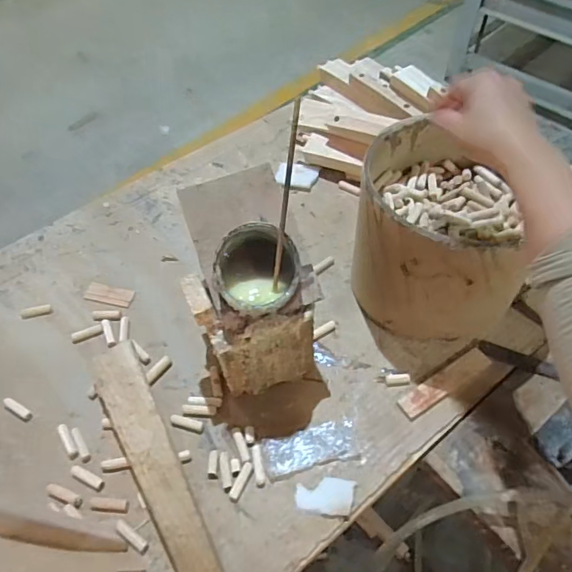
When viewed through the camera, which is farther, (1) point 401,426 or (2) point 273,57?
(2) point 273,57

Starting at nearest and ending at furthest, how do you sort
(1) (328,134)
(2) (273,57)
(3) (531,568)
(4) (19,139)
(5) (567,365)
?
(5) (567,365) → (3) (531,568) → (1) (328,134) → (4) (19,139) → (2) (273,57)

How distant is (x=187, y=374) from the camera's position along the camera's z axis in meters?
0.598

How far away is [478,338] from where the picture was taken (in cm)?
60.5

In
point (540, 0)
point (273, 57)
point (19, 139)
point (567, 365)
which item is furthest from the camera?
point (273, 57)

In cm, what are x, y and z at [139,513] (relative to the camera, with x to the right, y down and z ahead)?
(-15.6, 24.2, 50.5)

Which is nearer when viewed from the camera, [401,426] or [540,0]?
[401,426]

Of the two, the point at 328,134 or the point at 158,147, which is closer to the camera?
the point at 328,134

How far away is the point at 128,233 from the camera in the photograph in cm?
74.6

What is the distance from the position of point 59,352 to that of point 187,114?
1.943 metres

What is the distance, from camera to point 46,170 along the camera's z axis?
215.9cm

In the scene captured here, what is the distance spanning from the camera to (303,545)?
0.483 meters

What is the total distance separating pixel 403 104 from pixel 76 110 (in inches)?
84.22

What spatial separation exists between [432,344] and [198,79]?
96.74 inches

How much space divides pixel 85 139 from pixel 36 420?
203.9 centimetres

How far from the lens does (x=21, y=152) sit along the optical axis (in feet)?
7.354

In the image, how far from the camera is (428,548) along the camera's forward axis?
1.141 meters

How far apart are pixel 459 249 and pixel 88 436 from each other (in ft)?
1.510

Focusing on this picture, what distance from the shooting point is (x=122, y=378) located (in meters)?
0.549

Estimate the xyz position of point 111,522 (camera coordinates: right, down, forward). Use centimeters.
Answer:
(-18.4, 25.0, 50.2)

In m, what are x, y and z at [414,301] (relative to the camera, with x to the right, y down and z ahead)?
(0.148, 0.018, 0.547)

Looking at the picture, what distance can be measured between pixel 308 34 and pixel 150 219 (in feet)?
7.364

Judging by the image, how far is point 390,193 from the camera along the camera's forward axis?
572mm
